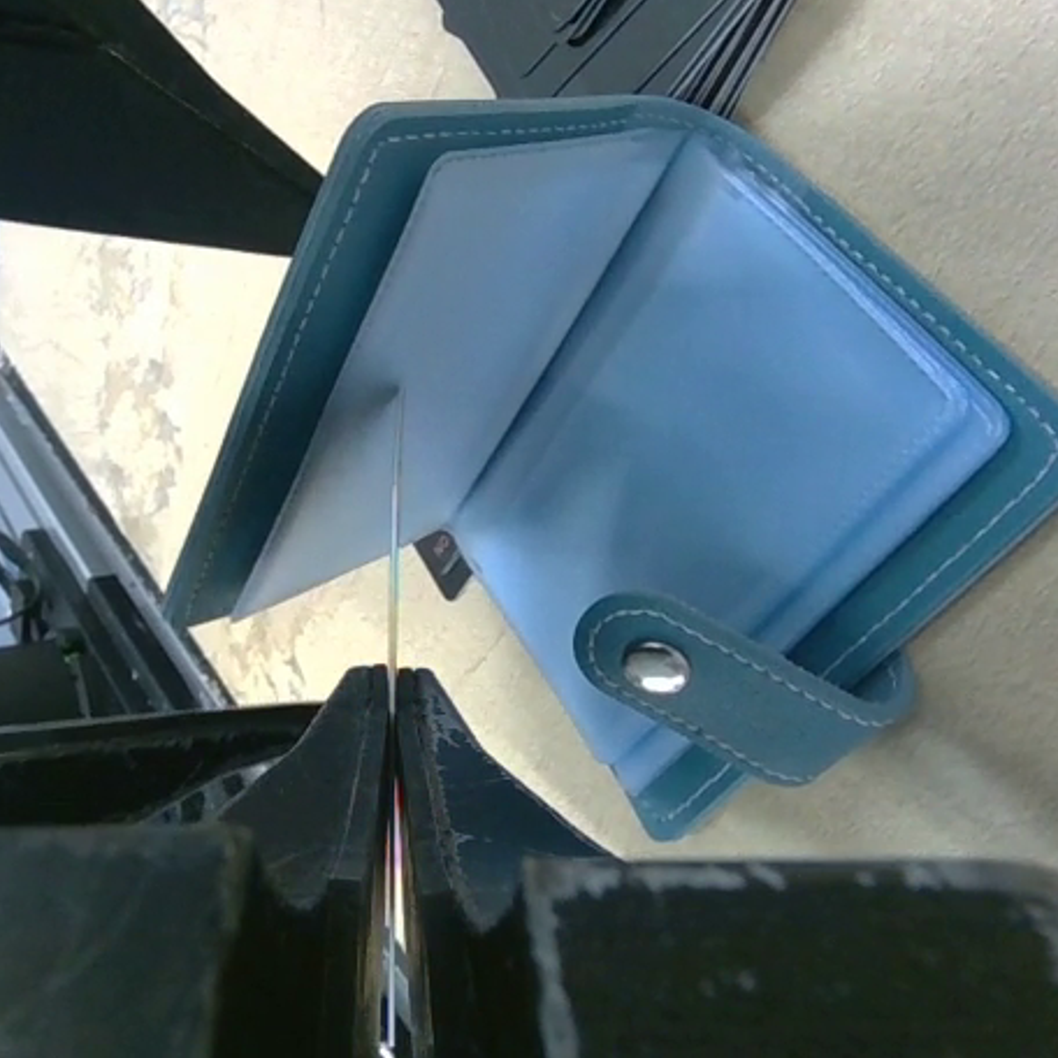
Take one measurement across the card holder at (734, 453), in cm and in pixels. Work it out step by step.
Actual size ≈ 10.2 cm
Edge pixels: (282, 293), (951, 597)
Size in the image = √((951 − 282)² + (597 − 293)²) = 735 px
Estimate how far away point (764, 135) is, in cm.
16.3
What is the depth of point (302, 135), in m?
0.28
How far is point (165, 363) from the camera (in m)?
0.37
